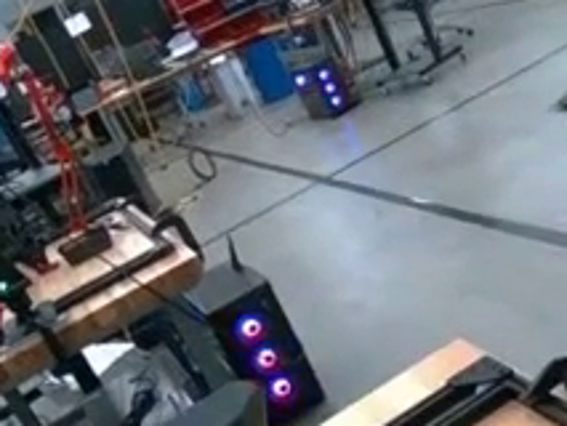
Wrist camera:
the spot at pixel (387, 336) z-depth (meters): 3.24
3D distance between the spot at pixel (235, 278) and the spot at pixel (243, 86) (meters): 3.62
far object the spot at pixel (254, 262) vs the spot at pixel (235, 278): spot at pixel (254, 262)
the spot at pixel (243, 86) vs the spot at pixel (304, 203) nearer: spot at pixel (304, 203)
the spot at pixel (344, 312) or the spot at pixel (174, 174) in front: spot at pixel (344, 312)
